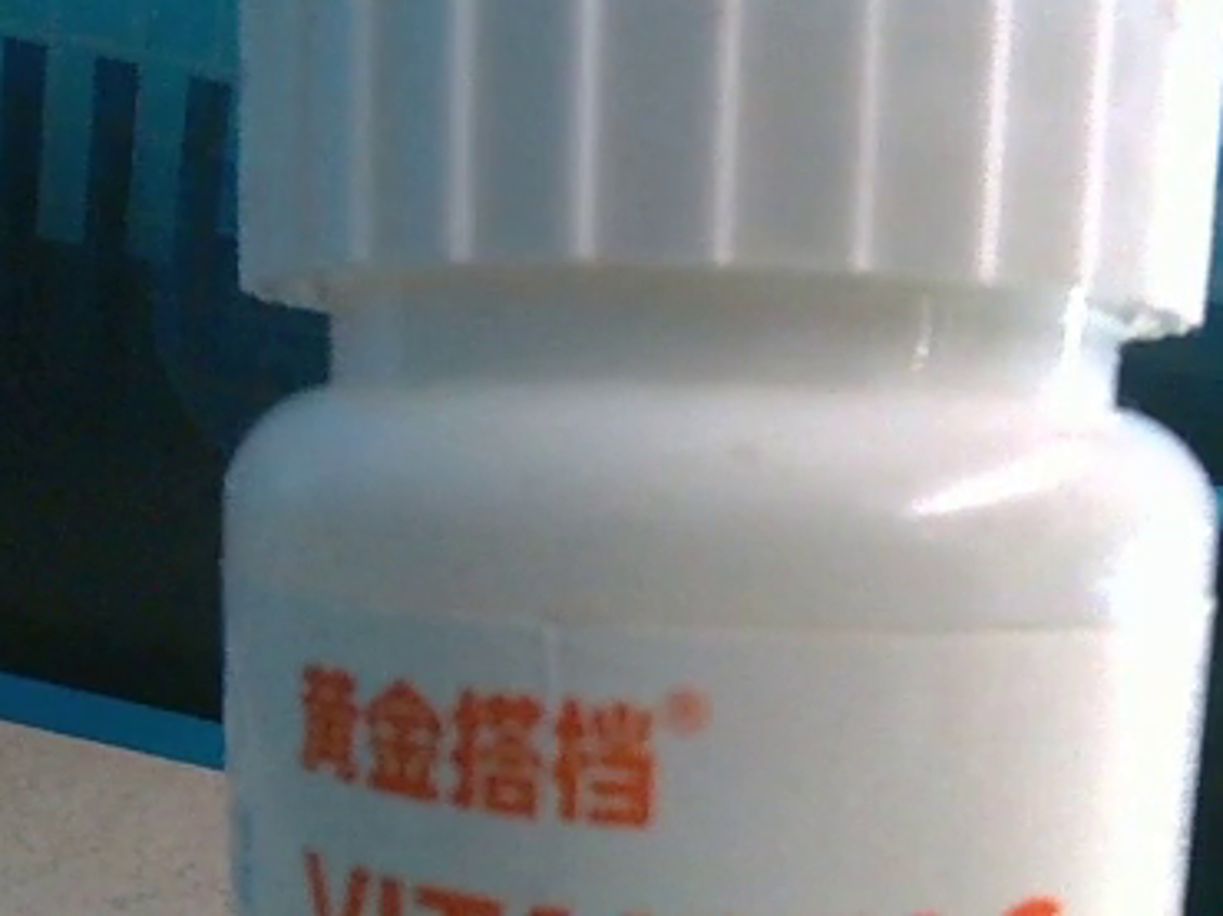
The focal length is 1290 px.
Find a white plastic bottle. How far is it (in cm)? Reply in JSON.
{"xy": [722, 577], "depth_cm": 4.5}
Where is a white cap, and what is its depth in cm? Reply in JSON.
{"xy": [907, 54], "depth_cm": 4.6}
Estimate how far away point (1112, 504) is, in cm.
5.0
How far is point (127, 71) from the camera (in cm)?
57.4
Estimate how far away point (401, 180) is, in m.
0.05
